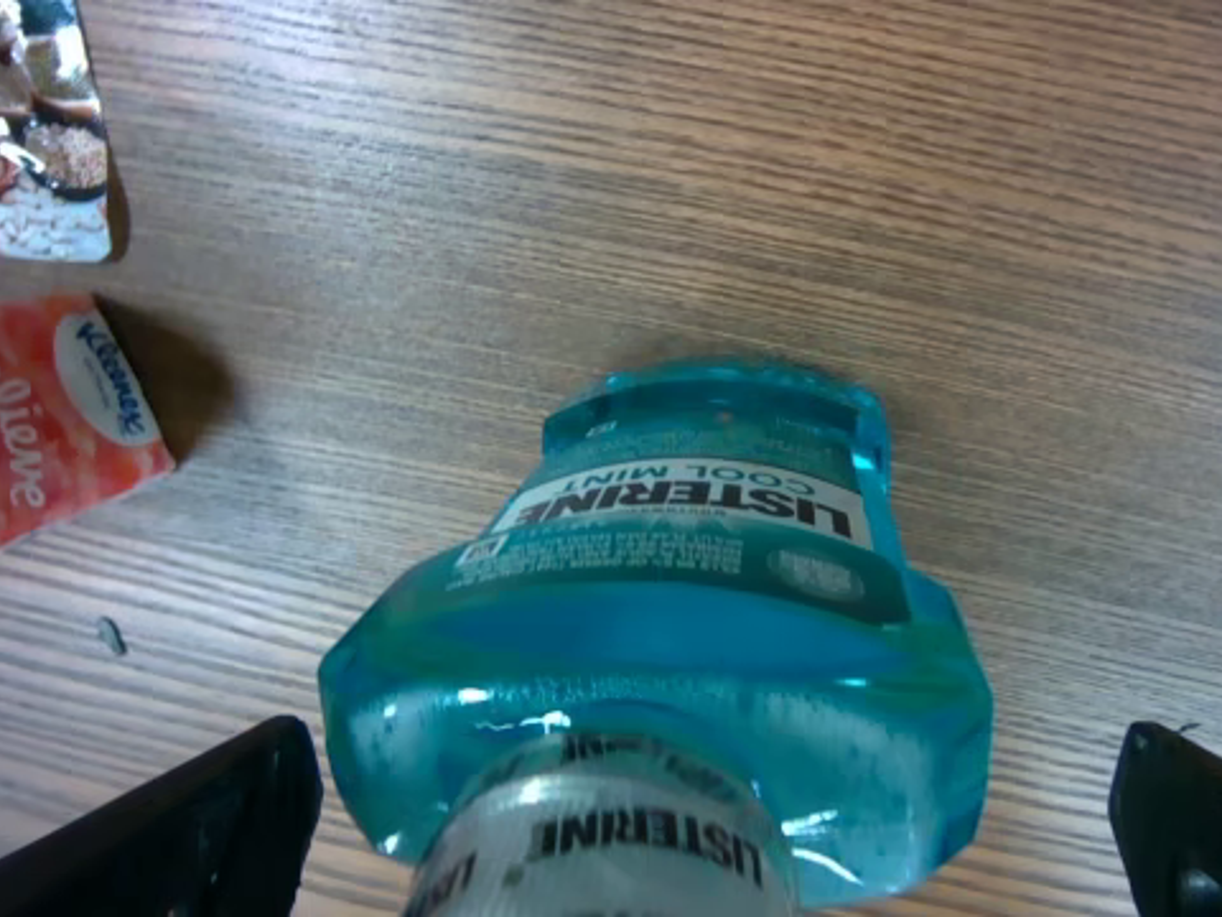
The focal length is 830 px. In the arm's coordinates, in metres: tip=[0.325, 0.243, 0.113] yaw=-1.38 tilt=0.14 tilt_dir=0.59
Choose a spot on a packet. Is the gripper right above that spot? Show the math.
Packet: at (36, 441)
Going straight down, the gripper lands at: (744, 454)
Offset right in the picture ≈ -0.159 m
Offset up in the picture ≈ 0.010 m
Picture right, in the arm's axes = (cos(yaw), sin(yaw)) = (cos(-1.38), sin(-1.38)) = (0.190, -0.982)
Picture up, in the arm's axes = (-sin(yaw), cos(yaw)) = (0.982, 0.190)
Move = offset right · picture right + offset up · picture up = -0.159 · (0.190, -0.982) + 0.010 · (0.982, 0.190) = (-0.020, 0.158) m
Goal = tip + move = (0.325, 0.243) + (-0.020, 0.158) = (0.305, 0.401) m
Length of the move = √((-0.020)² + 0.158²) = 0.159 m
Lined up (within 0.02 m)? 0.159 ≥ 0.02, so no
